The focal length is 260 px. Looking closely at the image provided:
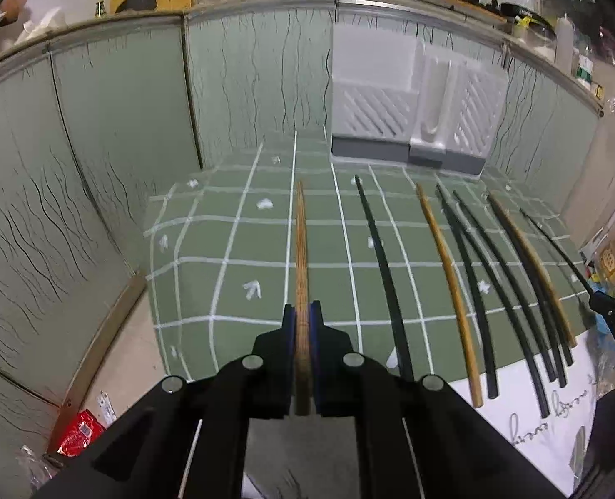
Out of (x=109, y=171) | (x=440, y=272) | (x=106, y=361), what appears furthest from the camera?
(x=106, y=361)

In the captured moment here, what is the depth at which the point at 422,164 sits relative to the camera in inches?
12.26

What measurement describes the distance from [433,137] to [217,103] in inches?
25.70

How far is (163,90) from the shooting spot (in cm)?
53.7

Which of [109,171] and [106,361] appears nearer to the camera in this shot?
[109,171]

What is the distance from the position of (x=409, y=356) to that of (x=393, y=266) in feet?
0.248

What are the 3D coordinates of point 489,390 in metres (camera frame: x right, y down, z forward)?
(0.126, 0.096, 0.123)

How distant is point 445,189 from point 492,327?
19.5 centimetres

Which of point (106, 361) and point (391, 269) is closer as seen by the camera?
point (391, 269)

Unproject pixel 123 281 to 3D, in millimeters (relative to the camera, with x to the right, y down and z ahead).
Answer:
(-507, 88, 572)

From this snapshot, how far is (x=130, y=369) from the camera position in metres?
0.521

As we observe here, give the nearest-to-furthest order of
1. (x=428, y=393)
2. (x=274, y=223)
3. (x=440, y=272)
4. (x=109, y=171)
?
(x=428, y=393)
(x=440, y=272)
(x=274, y=223)
(x=109, y=171)

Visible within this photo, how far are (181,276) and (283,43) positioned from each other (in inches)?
25.35

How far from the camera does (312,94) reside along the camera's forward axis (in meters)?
0.597

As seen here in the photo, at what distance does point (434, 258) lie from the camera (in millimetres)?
205

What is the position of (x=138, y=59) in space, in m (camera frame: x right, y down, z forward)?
(-0.418, -0.481, 0.399)

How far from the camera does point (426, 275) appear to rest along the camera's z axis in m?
0.192

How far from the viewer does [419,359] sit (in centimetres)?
14.5

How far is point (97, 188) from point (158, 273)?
0.437 metres

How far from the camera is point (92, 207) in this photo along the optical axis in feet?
1.387

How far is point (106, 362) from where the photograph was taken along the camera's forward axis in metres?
0.514

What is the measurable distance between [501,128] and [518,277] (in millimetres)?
564

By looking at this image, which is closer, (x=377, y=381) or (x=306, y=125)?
(x=377, y=381)
